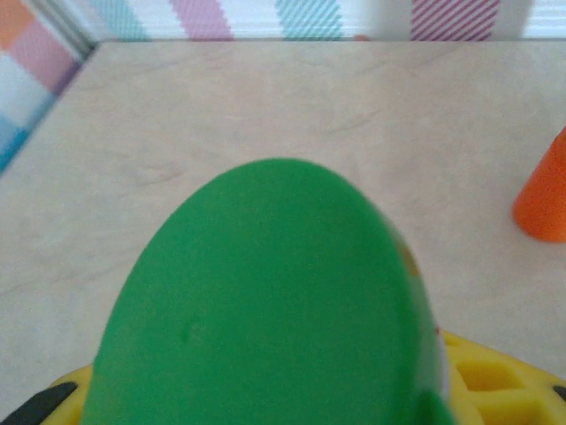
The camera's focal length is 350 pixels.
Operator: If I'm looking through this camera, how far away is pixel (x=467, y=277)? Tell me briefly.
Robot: Somewhere near 28.7 centimeters.
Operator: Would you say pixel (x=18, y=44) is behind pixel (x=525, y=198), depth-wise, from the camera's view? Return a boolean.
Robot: true
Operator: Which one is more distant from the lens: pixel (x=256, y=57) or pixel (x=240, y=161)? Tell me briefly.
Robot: Pixel (x=256, y=57) is deeper.
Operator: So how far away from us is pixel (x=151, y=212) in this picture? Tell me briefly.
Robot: 41.6 centimeters or so.
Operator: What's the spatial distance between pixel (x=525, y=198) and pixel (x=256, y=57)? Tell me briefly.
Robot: Roughly 38.2 centimeters in a straight line.
